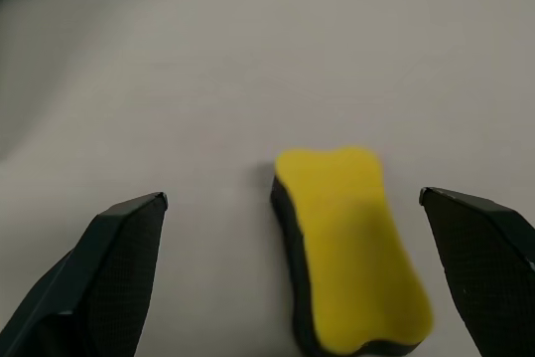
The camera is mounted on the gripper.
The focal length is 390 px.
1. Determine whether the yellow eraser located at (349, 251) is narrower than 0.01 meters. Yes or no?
no
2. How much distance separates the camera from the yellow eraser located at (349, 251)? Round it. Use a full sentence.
Seen from the camera, the yellow eraser located at (349, 251) lies at a depth of 11 centimeters.
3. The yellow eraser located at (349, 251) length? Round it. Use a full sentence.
Taking its longest dimension, the yellow eraser located at (349, 251) measures about 7 centimeters.
